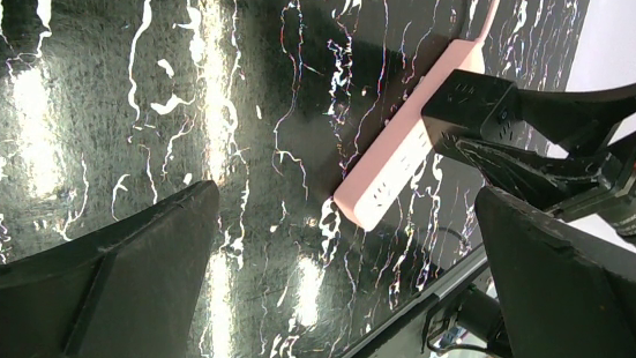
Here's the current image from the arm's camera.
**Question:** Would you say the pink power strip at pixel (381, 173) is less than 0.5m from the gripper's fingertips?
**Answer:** Yep.

